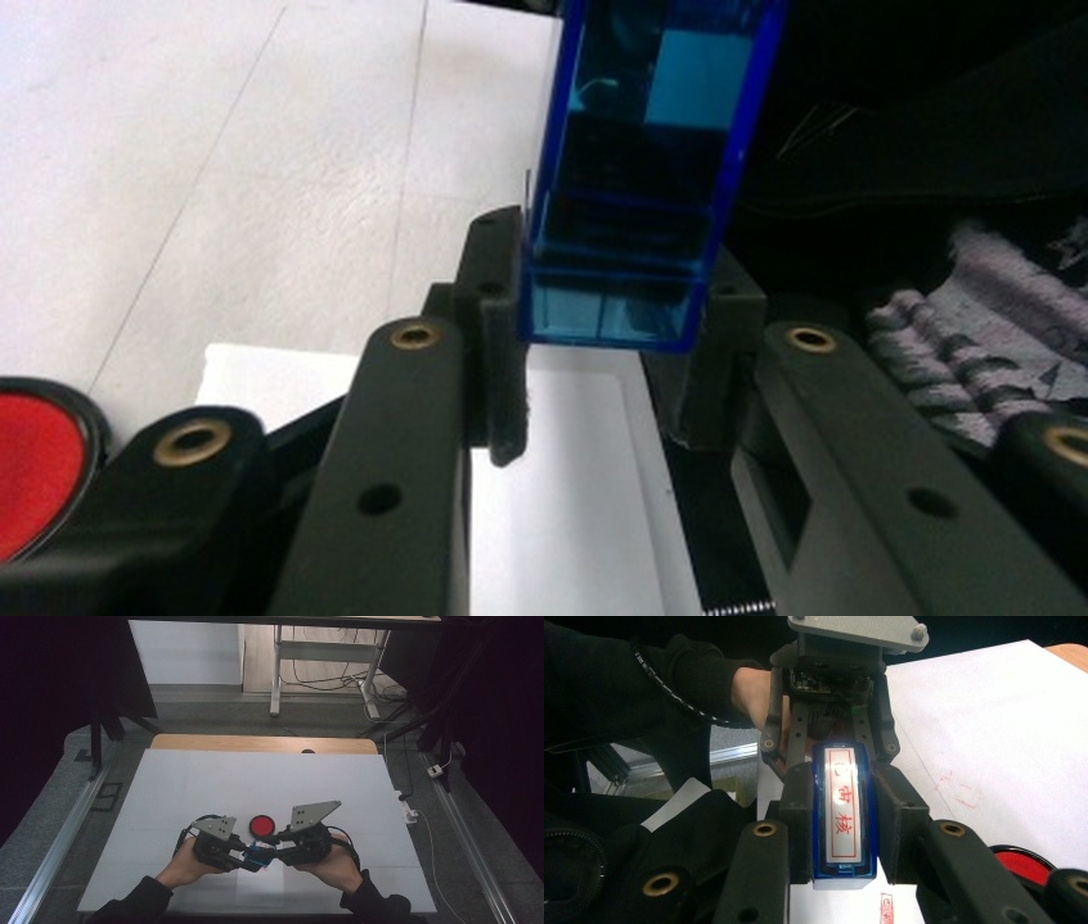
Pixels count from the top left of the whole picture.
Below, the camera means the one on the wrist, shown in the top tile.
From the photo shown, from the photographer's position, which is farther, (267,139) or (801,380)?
(267,139)

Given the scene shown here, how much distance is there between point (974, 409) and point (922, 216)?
11.4 cm

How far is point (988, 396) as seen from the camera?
25.9 centimetres

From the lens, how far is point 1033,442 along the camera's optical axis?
6.0 cm

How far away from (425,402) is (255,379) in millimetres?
158

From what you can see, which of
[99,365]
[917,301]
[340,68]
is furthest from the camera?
[340,68]

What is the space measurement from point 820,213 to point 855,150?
0.143 ft

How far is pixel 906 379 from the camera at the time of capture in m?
0.28

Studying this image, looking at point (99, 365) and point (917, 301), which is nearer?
point (99, 365)

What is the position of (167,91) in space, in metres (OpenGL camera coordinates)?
(-0.197, 0.114, -0.289)

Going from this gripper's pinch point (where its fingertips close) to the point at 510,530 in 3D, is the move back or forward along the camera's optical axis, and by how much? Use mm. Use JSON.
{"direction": "forward", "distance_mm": 75}

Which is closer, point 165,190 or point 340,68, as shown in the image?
point 165,190

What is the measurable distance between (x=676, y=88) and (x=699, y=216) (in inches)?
0.72

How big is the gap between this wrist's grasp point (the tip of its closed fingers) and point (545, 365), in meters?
0.12

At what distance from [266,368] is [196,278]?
53mm

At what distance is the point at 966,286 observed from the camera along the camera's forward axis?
30.2 cm

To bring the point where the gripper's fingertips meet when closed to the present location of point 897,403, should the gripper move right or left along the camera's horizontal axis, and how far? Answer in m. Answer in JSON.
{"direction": "right", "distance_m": 0.036}

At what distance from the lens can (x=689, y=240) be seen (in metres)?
0.08

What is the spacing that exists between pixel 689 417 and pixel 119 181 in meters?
0.27

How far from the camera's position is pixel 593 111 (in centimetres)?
7.7

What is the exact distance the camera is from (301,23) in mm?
367

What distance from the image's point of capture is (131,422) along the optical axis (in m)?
0.18

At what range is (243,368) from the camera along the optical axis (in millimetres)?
196

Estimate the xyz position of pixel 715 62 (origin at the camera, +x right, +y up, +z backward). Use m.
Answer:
(0.022, 0.032, -0.072)

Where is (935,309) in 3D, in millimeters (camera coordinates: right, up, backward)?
(214, 0, -303)

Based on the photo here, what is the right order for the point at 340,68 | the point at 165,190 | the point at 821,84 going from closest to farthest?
the point at 165,190
the point at 340,68
the point at 821,84

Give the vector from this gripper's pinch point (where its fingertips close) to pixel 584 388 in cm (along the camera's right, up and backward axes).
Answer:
(1.1, -3.7, -11.9)
